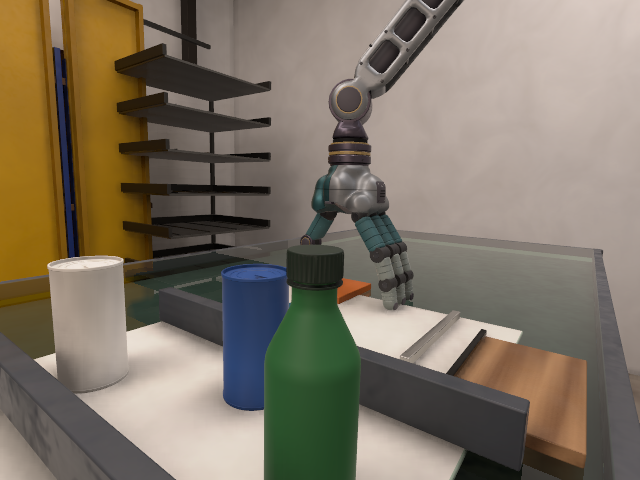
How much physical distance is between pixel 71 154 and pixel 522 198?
2.861m

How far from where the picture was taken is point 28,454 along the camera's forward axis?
0.942 feet

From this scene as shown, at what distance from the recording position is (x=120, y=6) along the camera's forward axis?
7.738 feet

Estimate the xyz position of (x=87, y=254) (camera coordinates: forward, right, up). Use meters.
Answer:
(2.309, -1.472, -0.092)

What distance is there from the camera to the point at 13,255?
6.720 feet

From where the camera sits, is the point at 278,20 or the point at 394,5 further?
the point at 278,20

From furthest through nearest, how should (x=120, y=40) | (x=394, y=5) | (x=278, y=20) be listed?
1. (x=278, y=20)
2. (x=394, y=5)
3. (x=120, y=40)

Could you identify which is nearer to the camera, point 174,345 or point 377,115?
point 174,345

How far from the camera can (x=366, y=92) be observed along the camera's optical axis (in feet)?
2.156

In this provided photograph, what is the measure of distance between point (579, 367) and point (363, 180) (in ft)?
1.386

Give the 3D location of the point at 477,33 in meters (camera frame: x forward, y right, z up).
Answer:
(2.437, 1.052, 1.380)

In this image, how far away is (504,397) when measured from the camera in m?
0.291

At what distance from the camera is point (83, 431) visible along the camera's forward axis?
239 millimetres

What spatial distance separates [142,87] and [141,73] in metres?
0.113

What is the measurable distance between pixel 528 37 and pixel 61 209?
3035 mm

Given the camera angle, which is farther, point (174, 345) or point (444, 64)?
point (444, 64)

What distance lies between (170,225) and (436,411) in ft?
8.922

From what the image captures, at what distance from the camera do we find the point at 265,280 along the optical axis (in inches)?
13.16

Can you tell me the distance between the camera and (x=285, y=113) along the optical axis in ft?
11.401

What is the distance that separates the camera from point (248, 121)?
2.599m

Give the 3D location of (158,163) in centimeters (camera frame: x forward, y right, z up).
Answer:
(327.0, -144.8, 68.6)

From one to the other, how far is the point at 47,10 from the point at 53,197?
3.381ft

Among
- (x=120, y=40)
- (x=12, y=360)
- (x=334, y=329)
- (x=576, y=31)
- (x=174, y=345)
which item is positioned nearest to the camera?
(x=334, y=329)
